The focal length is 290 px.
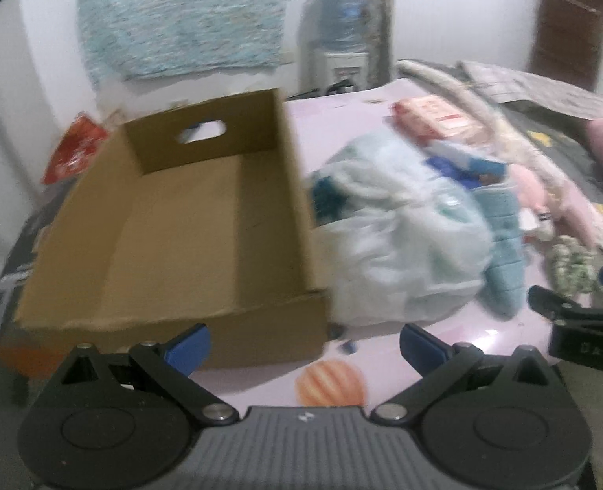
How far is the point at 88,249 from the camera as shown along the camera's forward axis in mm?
299

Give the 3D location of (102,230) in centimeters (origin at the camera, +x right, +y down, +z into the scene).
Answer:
(-27.3, -2.2, 33.5)

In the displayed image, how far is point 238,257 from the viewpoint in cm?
33.3

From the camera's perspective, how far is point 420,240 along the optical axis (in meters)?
0.231

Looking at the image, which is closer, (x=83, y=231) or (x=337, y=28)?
(x=83, y=231)

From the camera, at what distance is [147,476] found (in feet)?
0.112

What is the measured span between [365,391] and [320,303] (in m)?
0.116

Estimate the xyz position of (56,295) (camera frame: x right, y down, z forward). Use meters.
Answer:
(-0.261, 0.051, 0.226)

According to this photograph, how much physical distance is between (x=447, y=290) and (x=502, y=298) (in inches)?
3.31

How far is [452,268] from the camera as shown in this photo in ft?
0.768

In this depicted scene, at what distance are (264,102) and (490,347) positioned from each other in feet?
1.494

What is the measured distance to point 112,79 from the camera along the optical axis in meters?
1.349

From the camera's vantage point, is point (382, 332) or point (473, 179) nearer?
point (382, 332)

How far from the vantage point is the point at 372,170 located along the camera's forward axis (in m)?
0.257

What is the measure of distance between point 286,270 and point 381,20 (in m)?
1.902

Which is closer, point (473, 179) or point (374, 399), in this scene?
point (374, 399)

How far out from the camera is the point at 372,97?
653mm

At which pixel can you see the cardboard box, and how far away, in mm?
[192, 233], 363 mm
